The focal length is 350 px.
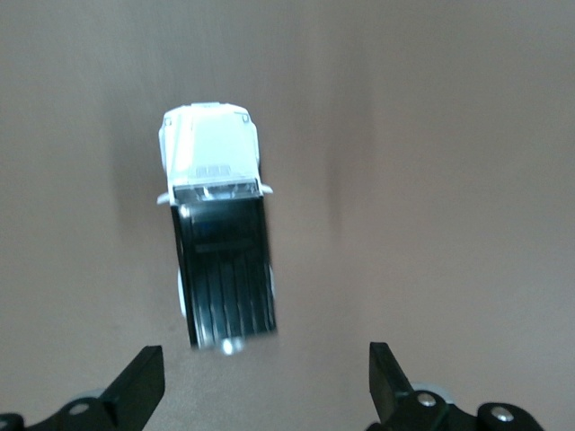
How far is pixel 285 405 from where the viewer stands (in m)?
0.23

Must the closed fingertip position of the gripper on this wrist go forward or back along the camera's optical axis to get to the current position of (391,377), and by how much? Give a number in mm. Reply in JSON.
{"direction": "back", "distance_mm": 45}

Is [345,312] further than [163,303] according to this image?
Yes

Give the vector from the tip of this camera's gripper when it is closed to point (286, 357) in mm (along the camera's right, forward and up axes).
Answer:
(8, 63, -28)

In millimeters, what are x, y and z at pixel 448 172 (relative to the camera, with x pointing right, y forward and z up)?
(110, 241, 32)

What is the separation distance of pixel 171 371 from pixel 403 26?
0.862 feet

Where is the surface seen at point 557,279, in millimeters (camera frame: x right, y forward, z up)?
(210, 271, -47)

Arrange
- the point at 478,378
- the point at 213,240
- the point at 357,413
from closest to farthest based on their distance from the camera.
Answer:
the point at 213,240, the point at 357,413, the point at 478,378

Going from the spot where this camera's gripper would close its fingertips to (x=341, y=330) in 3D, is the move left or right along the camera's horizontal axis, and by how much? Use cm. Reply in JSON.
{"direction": "right", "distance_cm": 4.5}

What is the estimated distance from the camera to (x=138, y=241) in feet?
0.66

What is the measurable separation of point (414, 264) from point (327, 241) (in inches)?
2.61

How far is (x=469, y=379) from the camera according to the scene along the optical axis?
261 millimetres

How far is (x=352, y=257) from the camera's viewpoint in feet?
0.76

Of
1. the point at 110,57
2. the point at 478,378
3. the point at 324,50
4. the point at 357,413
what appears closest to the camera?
the point at 110,57

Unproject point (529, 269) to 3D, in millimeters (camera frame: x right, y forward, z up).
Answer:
(183, 264, -39)

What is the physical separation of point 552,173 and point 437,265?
0.12 meters

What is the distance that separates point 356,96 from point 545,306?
0.22 meters

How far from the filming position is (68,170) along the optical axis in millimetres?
189

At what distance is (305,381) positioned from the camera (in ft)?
0.76

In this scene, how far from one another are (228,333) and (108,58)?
0.16 m

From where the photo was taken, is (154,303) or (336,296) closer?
(154,303)

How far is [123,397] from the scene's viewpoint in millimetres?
115

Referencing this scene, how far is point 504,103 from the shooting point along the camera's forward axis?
245 mm

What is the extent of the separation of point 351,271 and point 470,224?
95mm

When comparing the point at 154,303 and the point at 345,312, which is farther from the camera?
the point at 345,312

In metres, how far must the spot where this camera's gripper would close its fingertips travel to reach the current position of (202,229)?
0.07

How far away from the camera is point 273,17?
0.673 feet
